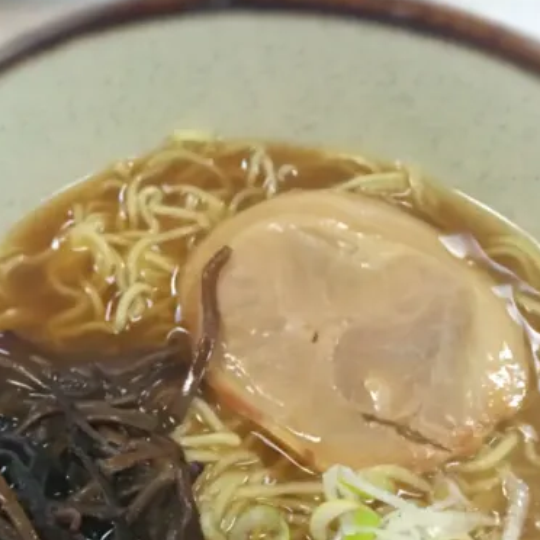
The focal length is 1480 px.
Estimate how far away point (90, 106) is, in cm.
31.8
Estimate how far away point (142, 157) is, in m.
0.337
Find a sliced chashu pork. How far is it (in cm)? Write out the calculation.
Position in the image: (356, 334)
Edge pixels: (193, 253), (516, 410)
Apparent size = √((516 - 193)² + (410 - 253)²) = 359 px
Real size ≈ 7.8 cm
Depth = focal length · real size / apparent size = 1480 · 7.8 / 359 = 32.2 cm
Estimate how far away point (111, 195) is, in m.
0.338
